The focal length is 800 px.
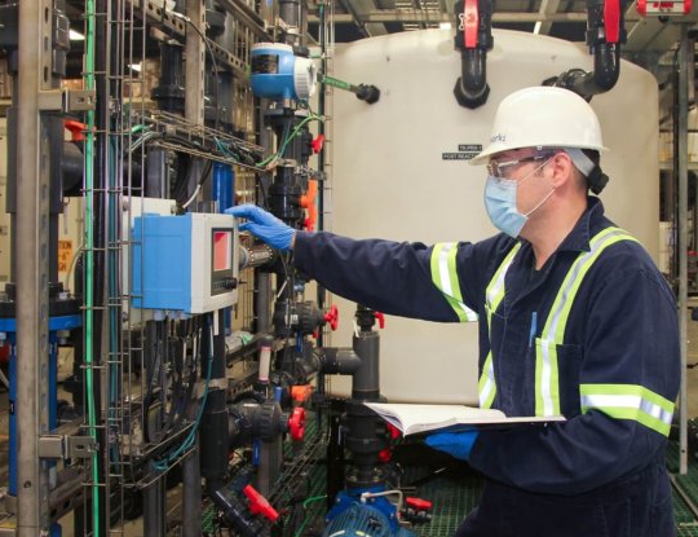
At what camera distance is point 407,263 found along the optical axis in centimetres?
241

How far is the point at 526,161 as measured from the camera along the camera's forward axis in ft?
6.60

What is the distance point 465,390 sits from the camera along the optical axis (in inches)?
166

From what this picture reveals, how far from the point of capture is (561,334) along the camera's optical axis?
1.83 meters

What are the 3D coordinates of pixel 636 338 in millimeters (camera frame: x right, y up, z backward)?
(598, -145, -1677)

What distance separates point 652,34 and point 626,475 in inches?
157

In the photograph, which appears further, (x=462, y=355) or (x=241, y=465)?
(x=462, y=355)

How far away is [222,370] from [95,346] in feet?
2.06

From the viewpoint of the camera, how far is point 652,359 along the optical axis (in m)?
1.67

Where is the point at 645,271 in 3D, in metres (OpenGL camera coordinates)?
(0.64, -0.01, -1.74)

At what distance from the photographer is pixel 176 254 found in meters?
1.93

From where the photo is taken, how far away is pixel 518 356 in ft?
6.40

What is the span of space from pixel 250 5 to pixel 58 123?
139cm

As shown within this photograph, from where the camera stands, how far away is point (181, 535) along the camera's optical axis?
241 centimetres

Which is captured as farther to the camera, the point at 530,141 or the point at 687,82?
the point at 687,82

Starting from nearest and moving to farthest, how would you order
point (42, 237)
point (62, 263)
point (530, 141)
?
point (42, 237), point (530, 141), point (62, 263)

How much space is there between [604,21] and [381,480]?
7.82ft

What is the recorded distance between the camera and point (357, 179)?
4319 mm

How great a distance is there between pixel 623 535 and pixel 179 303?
114 cm

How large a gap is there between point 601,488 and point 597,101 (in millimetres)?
2951

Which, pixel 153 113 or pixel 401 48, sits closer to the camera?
pixel 153 113

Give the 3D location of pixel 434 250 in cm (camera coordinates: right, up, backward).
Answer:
(26, 5, -240)

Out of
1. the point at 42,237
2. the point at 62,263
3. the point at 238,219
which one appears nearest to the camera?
the point at 42,237
